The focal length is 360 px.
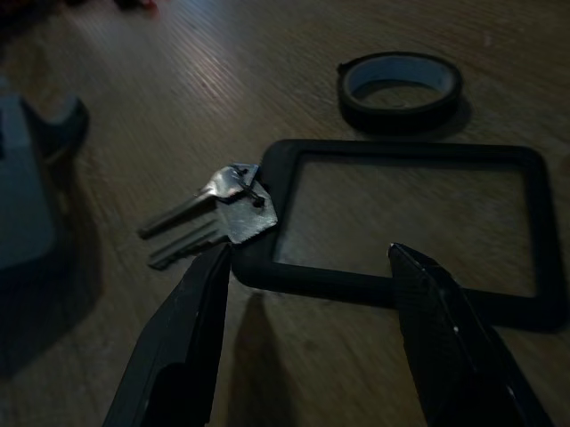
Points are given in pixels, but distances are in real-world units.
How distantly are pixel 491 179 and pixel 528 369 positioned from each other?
6.4 cm

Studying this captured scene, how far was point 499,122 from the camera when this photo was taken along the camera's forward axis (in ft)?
0.467

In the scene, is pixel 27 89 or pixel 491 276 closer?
pixel 491 276

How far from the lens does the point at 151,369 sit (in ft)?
0.211

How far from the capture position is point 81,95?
220 mm

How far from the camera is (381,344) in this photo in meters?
0.104

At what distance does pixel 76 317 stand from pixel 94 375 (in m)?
0.025

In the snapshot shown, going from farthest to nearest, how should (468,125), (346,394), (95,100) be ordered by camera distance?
(95,100), (468,125), (346,394)

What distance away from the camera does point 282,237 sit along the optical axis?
0.428 feet

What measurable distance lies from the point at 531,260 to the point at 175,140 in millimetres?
153

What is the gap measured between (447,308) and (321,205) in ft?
0.227

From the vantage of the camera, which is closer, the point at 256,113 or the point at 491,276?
the point at 491,276

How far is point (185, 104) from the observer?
190 millimetres

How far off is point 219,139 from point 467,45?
0.127 meters

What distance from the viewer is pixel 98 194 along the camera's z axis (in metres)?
0.166

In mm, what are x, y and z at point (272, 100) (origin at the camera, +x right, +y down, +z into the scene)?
(-6, -55, 176)

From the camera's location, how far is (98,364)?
11.7 centimetres

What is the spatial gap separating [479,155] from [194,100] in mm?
139

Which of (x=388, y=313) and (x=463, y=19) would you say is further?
(x=463, y=19)

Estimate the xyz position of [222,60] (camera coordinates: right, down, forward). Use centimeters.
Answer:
(-3.6, -8.7, 20.6)

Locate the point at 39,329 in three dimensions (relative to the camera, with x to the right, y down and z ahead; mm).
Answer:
(-90, 43, 130)

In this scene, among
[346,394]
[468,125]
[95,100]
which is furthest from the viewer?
[95,100]

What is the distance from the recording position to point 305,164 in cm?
14.9
